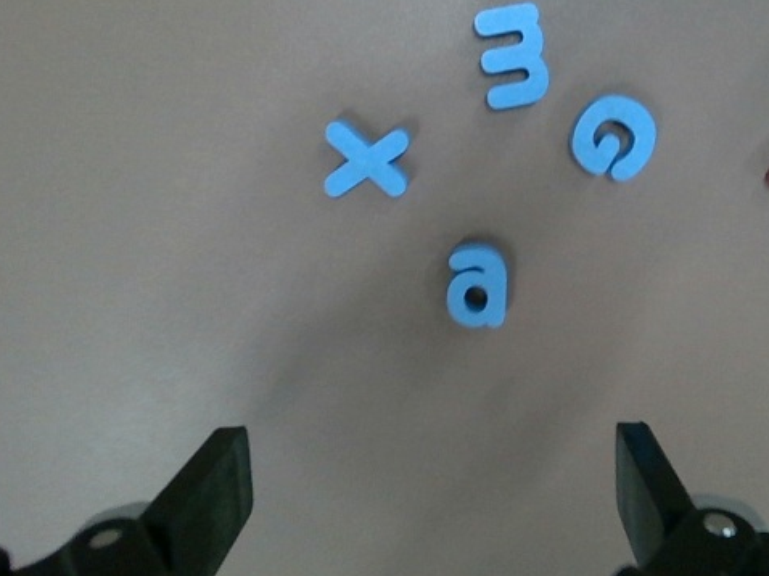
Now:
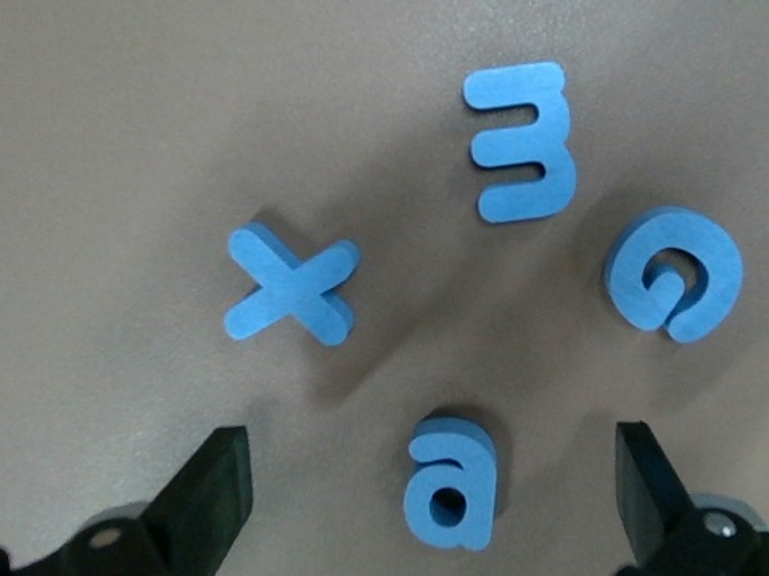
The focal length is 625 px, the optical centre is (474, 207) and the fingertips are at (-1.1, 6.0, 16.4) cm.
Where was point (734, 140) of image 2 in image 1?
[648, 50]
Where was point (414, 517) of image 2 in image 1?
[454, 308]
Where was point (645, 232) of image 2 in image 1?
[593, 110]
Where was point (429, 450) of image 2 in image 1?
[462, 261]
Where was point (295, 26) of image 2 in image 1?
out of view
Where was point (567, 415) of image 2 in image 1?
[551, 236]
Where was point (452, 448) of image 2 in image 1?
[477, 259]
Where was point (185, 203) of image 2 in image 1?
[292, 109]
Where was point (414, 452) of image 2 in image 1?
[452, 264]
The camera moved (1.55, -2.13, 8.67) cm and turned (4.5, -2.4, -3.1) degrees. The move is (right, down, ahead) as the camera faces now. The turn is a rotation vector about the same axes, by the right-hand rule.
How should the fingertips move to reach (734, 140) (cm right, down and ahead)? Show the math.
Same point in image 1: (648, 50)
Lens distortion: small
With the camera's turn undone = (648, 50) rotated by (-4.5, 2.4, 3.1) degrees = (680, 110)
Disparity in x = 680 − 734 = -54 px
Pixels from centre = 680 − 474 = 206 px
Depth = (focal length × move right − pixels from centre × move ahead) ÷ disparity = (625 × 1.55 − 206 × 8.67) ÷ (-54) = (968.75 − 1786.02) ÷ (-54) = -817.27 ÷ (-54) = 15.1 cm
Right of the camera = (x − centre x) × depth ÷ focal length = (734 − 474) × 15.1 ÷ 625 = 6.3 cm
Down from the camera = (y − centre y) × depth ÷ focal length = (140 − 207) × 15.1 ÷ 625 = -1.6 cm
Offset = (right, down, depth) − fingertips = (6.3, -1.6, 15.1) − (-1.1, 6.0, 16.4) = (7.4, -7.6, -1.3) cm
Between the fingers? no
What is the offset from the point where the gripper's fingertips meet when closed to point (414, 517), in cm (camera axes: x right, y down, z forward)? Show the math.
Same point in image 1: (454, 308)
Lens distortion: small
With the camera's turn undone = (454, 308) rotated by (-4.5, 2.4, 3.1) degrees = (473, 358)
Disparity in y = 358 − 517 = -159 px
Pixels from centre = 358 − 207 = 151 px
Depth = (focal length × move down − pixels from centre × move ahead) ÷ disparity = (625 × (-2.13) − 151 × 8.67) ÷ (-159) = (-1331.25 − 1309.17) ÷ (-159) = -2640.42 ÷ (-159) = 16.6 cm
Right of the camera = (x − centre x) × depth ÷ focal length = (414 − 474) × 16.6 ÷ 625 = -1.6 cm
Down from the camera = (y − centre y) × depth ÷ focal length = (517 − 207) × 16.6 ÷ 625 = 8.2 cm
Offset = (right, down, depth) − fingertips = (-1.6, 8.2, 16.6) − (-1.1, 6.0, 16.4) = (-0.5, 2.2, 0.2) cm
Between the fingers? no
